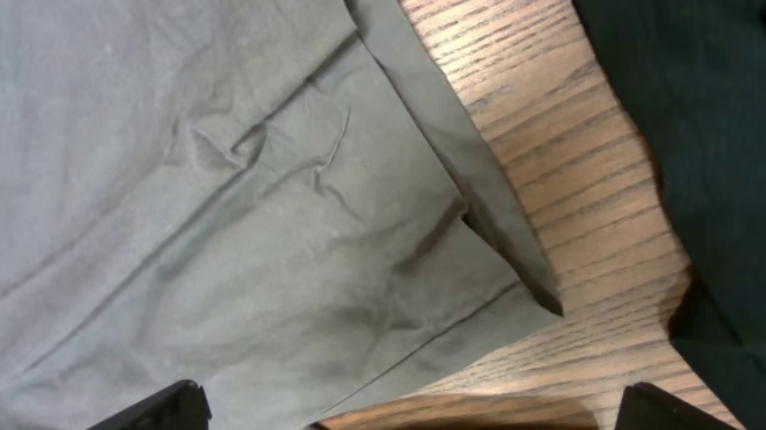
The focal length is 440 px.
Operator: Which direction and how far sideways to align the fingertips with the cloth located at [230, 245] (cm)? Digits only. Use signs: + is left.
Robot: 8.8
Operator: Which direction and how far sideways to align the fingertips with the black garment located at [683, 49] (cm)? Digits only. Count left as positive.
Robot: -9.4
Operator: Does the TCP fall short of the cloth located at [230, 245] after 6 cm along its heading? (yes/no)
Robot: Yes.
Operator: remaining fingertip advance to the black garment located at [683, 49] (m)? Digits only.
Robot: 0.096
